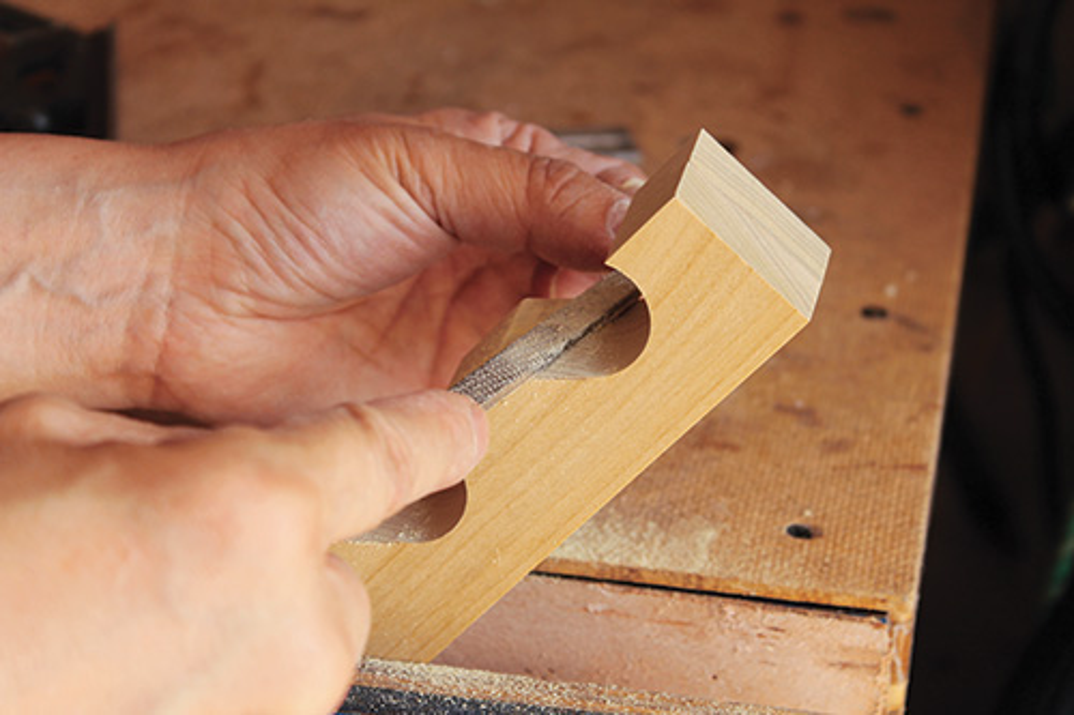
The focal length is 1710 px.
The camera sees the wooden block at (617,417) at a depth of 12.0 inches.
